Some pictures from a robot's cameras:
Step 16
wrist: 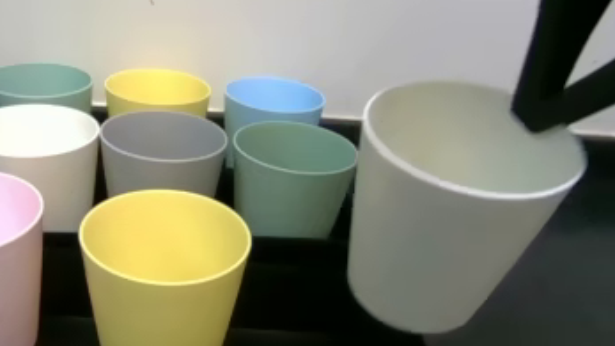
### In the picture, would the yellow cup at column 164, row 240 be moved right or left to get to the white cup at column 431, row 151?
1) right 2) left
1

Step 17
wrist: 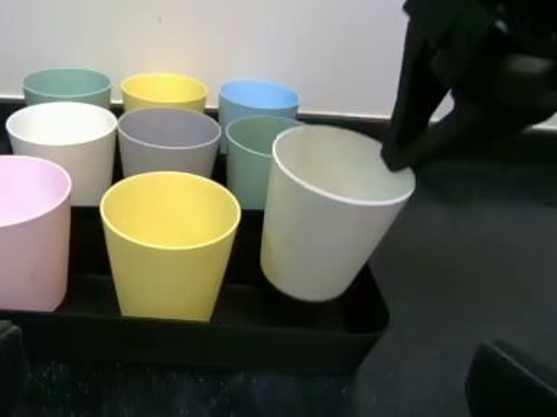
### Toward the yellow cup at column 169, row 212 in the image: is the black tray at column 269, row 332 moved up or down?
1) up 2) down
1

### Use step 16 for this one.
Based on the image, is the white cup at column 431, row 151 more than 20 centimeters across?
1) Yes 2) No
2

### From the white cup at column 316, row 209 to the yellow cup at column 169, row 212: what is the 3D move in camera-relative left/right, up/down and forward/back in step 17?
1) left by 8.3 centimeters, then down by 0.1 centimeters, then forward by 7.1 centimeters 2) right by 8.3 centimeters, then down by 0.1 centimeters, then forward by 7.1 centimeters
1

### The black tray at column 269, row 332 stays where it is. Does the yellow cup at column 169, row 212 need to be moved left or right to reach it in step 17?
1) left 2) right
2

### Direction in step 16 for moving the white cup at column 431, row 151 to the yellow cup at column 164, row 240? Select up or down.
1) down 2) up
1

